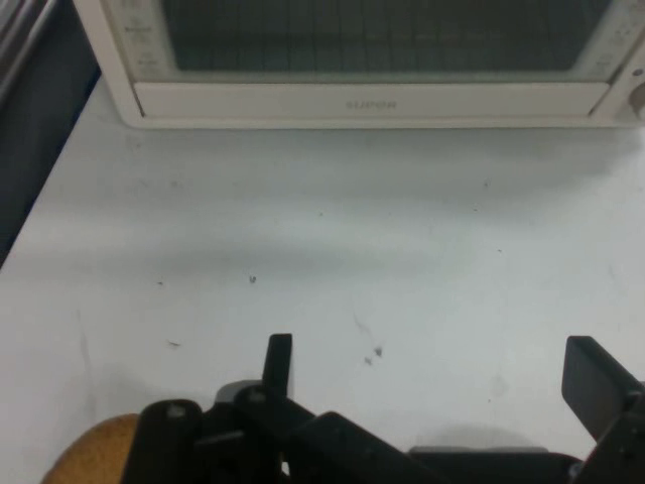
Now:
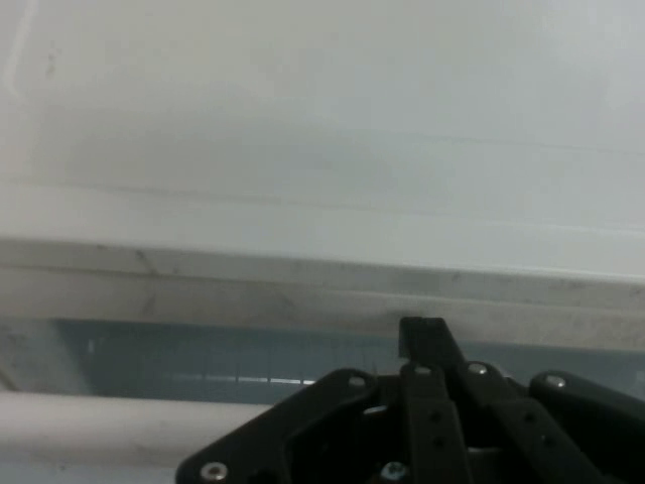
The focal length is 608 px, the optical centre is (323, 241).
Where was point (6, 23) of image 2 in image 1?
out of view
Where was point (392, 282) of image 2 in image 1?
out of view
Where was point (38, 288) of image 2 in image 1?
out of view
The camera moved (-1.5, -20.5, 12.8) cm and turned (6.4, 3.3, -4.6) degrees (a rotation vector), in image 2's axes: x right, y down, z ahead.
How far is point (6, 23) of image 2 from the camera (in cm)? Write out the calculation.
Match in image 1: out of view, so can't triangulate
Depth by eye ≈ 21.1 cm
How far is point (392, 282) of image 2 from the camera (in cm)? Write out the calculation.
Match in image 1: out of view, so can't triangulate
Depth by eye ≈ 18.6 cm
